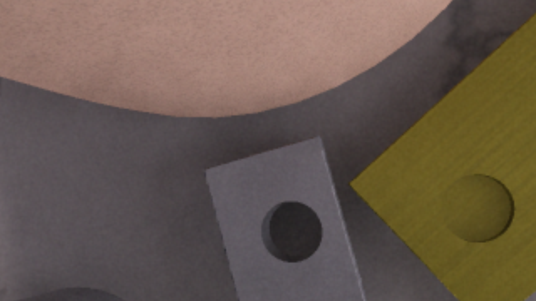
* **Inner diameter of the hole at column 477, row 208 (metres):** 0.021 m
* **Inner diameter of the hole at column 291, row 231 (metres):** 0.020 m
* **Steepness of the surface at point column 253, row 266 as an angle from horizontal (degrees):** 0 degrees
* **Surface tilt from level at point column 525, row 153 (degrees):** 0 degrees
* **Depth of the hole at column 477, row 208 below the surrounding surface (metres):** 0.005 m
